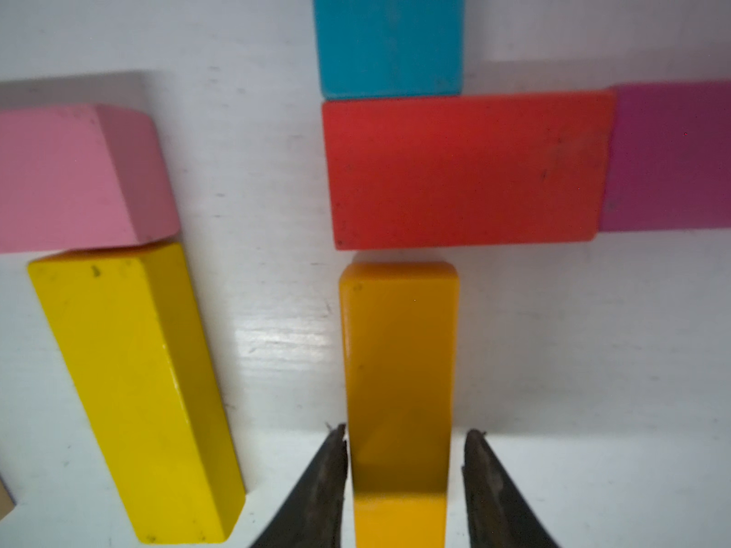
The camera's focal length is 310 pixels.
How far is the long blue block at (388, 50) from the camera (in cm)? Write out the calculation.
Actual size ≈ 2.8 cm
Opposite edges: (317, 50), (462, 50)
Size in pixels = 462 − 317 = 145 px
Distance = focal length × actual size / size in pixels = 310 × 2.8 / 145 = 6.0 cm
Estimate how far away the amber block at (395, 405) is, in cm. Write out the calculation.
Actual size ≈ 2.8 cm
Opposite edges: (347, 405), (452, 405)
Size in pixels = 452 − 347 = 105 px
Distance = focal length × actual size / size in pixels = 310 × 2.8 / 105 = 8.3 cm
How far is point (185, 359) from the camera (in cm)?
8.4
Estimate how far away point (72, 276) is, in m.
0.073
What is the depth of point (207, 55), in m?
0.072
